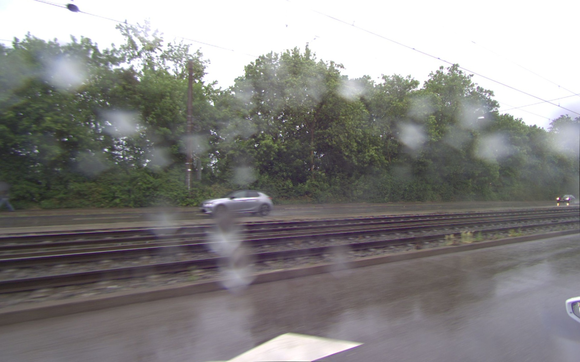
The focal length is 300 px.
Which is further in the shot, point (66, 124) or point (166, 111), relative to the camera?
point (166, 111)

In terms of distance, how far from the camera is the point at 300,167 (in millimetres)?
30698

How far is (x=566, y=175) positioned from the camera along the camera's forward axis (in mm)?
62284

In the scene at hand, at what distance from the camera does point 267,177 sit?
91.2ft

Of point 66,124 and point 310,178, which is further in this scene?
point 310,178

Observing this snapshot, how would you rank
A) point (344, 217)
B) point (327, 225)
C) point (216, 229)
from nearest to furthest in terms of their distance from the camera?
point (216, 229)
point (327, 225)
point (344, 217)

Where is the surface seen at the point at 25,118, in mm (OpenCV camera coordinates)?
(-15814, -3707, 17616)

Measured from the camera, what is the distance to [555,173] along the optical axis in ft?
199

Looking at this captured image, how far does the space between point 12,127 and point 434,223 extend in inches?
962

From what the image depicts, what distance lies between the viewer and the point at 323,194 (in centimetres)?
3064

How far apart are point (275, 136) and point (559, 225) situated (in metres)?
25.9

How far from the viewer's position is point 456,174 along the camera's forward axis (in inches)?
1723

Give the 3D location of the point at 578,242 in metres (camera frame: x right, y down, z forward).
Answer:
(7.98, 1.59, 8.29)

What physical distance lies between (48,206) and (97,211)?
4.10 m

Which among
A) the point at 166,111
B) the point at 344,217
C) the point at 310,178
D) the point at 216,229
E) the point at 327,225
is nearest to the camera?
the point at 216,229

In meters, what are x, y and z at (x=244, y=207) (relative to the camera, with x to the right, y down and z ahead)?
(-2.61, 1.27, 16.33)

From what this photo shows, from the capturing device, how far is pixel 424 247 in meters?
6.51

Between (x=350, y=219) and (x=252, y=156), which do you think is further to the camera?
(x=252, y=156)

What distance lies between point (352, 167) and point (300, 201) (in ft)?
35.4

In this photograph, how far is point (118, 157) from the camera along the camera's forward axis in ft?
78.9

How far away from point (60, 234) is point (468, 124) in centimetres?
4732

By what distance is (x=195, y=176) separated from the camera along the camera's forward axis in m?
27.9

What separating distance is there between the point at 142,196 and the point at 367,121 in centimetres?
2642
